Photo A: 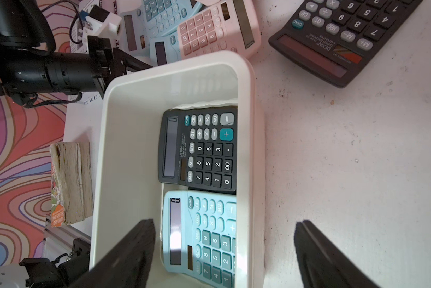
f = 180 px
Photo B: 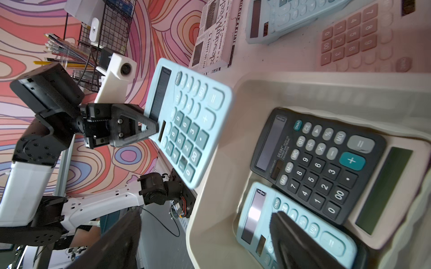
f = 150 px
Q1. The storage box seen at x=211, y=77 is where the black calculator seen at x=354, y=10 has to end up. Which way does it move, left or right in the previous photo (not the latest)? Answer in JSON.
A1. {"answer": "left"}

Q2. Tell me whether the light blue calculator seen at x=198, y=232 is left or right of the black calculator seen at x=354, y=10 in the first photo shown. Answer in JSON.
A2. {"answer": "left"}

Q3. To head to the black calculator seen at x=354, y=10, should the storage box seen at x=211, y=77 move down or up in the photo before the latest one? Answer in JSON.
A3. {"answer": "up"}

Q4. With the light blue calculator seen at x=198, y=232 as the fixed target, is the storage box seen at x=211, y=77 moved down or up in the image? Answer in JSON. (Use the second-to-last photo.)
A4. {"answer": "down"}

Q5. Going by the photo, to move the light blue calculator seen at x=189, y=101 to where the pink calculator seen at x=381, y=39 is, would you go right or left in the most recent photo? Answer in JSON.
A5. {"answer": "right"}

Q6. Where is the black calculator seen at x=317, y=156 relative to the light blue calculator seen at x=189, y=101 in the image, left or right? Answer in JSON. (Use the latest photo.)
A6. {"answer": "right"}

